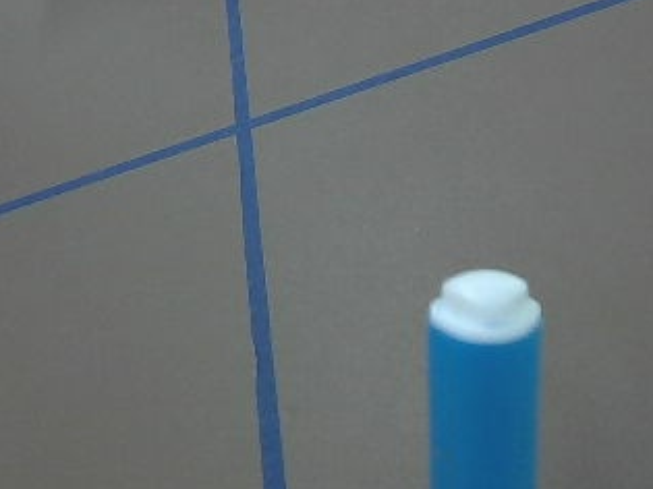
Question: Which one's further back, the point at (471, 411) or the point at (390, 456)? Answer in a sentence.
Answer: The point at (390, 456) is the more distant one.

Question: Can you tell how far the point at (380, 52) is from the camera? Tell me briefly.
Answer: Maybe 62.9 cm.

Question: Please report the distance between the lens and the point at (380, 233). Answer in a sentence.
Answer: It's roughly 51.6 cm from the lens.

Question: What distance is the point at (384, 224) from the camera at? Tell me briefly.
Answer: Close to 51.9 cm.

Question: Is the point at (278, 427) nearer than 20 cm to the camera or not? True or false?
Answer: false

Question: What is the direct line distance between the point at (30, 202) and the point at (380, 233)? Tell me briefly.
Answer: Approximately 25.4 cm.

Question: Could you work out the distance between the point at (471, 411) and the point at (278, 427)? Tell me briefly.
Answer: Straight line: 32.6 cm.

